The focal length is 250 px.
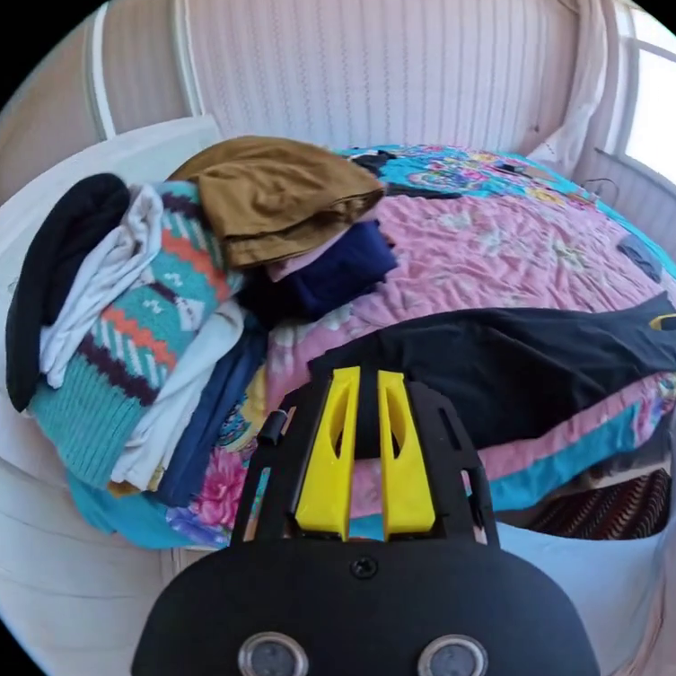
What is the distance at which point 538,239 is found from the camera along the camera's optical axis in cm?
72.2

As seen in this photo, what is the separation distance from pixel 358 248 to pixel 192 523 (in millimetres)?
628

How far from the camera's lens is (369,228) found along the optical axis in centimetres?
50.9

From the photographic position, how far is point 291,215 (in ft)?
1.157

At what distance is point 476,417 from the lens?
1.222 feet

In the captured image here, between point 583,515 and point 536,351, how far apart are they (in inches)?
25.31

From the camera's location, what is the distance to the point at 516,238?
0.734 metres

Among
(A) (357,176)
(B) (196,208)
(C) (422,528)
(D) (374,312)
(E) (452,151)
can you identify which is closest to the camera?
(C) (422,528)

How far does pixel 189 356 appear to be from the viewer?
0.367 m

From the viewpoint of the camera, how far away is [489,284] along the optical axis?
1.919ft

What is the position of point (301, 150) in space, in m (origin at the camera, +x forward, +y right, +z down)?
(0.440, -0.086, -0.379)

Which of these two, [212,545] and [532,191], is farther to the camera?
[532,191]

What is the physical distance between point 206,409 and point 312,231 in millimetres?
363

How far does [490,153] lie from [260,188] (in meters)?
2.349

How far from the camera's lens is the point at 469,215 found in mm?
843

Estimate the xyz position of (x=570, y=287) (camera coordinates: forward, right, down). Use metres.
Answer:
(0.559, 0.697, -0.181)

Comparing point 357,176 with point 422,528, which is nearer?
point 422,528

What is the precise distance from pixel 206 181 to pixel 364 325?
15.81 inches

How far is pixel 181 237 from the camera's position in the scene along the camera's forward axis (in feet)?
0.973

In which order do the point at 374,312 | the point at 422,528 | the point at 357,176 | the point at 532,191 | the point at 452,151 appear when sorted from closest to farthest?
the point at 422,528
the point at 357,176
the point at 374,312
the point at 532,191
the point at 452,151

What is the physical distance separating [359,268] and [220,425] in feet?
1.290

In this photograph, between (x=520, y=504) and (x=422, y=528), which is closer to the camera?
(x=422, y=528)

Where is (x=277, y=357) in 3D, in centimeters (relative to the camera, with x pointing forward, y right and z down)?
(52.0, -12.5, 3.9)
